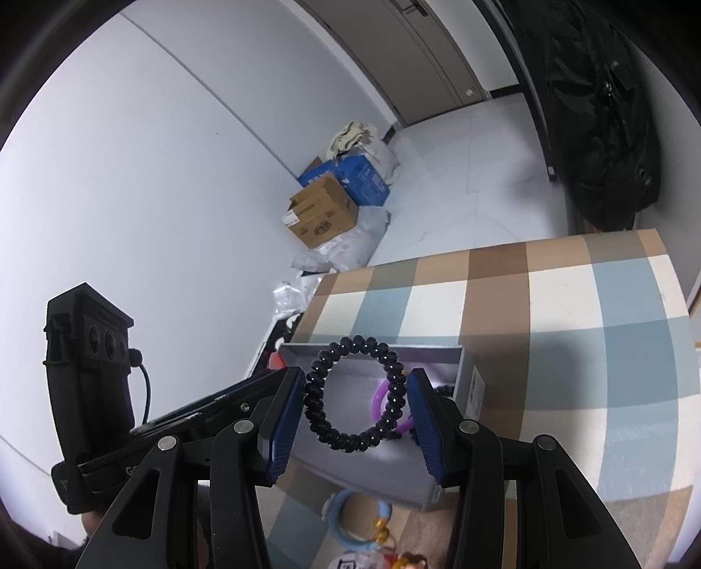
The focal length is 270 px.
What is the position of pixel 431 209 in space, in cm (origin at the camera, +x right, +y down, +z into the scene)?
(32.1, -41.1, 109.7)

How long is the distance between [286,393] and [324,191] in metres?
1.04

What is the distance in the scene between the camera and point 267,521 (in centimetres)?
19.9

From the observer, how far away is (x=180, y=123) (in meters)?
0.76

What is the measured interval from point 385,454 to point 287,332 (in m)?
0.94

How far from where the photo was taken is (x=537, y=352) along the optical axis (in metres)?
0.17

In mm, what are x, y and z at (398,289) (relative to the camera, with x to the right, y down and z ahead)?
(45, -16, 300)

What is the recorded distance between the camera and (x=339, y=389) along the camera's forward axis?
0.856 feet

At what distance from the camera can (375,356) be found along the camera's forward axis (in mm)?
122

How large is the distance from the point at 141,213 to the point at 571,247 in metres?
1.14

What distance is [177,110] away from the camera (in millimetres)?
735

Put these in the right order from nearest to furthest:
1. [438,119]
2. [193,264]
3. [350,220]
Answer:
1. [193,264]
2. [350,220]
3. [438,119]

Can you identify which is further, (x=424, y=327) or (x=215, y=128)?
(x=215, y=128)

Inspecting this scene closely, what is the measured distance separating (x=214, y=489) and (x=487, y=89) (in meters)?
2.50

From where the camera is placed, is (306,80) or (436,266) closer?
(436,266)

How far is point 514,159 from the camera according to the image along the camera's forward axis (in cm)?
95.6

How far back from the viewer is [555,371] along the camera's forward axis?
15.0 centimetres
